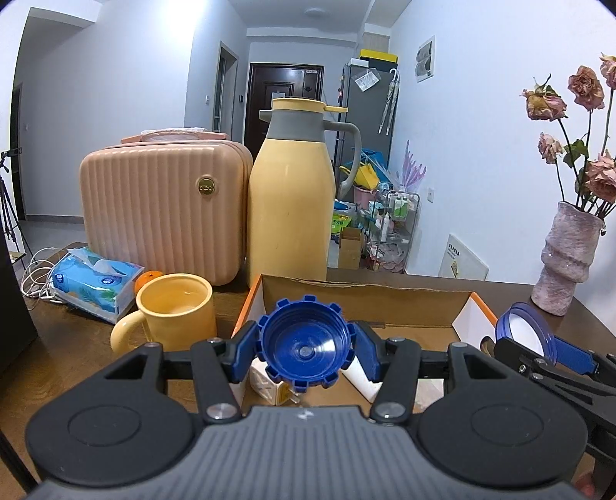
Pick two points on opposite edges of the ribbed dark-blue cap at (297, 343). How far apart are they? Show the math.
Real size ~ 4.6 cm
Edge pixels: (258, 344), (352, 343)
Apparent size = sqrt((352 - 258)**2 + (344 - 343)**2) = 94 px
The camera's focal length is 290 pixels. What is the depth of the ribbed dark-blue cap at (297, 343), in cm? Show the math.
Distance = focal length * real size / apparent size = 290 * 4.6 / 94 = 14.2 cm
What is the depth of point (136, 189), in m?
0.383
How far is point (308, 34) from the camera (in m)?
3.419
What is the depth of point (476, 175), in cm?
120.2
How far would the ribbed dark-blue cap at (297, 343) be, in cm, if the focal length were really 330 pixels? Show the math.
Distance = focal length * real size / apparent size = 330 * 4.6 / 94 = 16.1 cm
